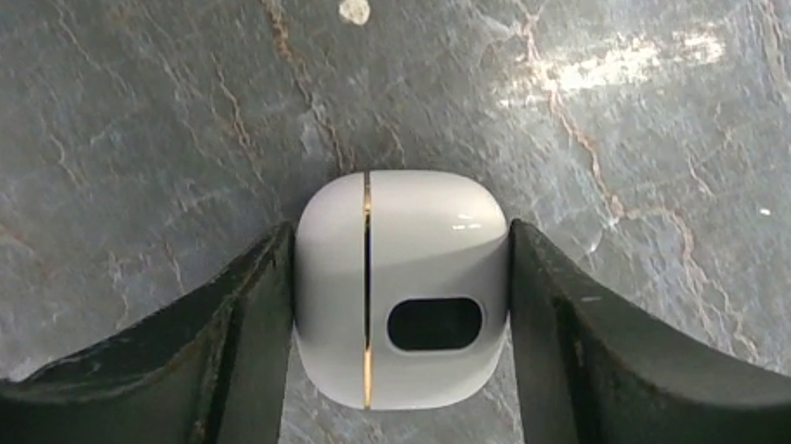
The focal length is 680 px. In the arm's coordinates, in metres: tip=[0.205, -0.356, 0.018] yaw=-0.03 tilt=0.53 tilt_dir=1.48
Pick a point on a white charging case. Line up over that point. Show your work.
White charging case: at (403, 285)
Spot straight below the gripper: (404, 237)
Error right in the picture ≈ -0.001 m
Error up in the picture ≈ -0.003 m
Picture right, in the arm's axes = (cos(yaw), sin(yaw)) = (cos(-0.03), sin(-0.03)) = (1.000, -0.030)
Picture up, in the arm's axes = (-sin(yaw), cos(yaw)) = (0.030, 1.000)
Move = error right × picture right + error up × picture up = -0.001 × (1.000, -0.030) + (-0.003) × (0.030, 1.000) = (-0.001, -0.003) m
Goal = tip + move = (0.205, -0.356) + (-0.001, -0.003) = (0.204, -0.359) m
Distance to move = √((-0.001)² + (-0.003)²) = 0.003 m
Lined up to begin with (within 0.02 m)? 0.003 < 0.02, so yes
